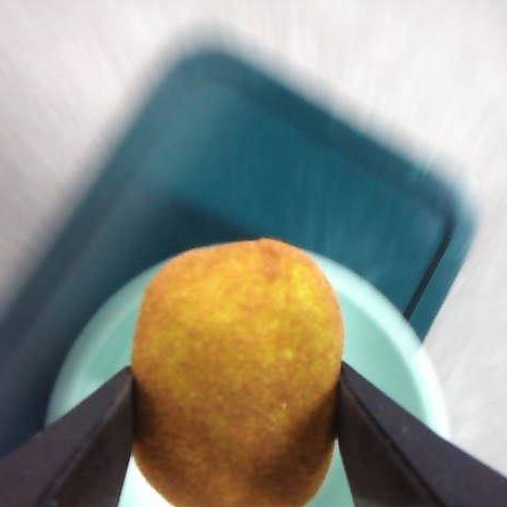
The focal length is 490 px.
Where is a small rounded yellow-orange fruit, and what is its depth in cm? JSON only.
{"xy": [239, 335], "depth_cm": 10.9}
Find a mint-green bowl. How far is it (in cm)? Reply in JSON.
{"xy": [384, 349], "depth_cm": 17.1}
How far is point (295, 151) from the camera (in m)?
0.239
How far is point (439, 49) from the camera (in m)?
0.256
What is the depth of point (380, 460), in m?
0.090
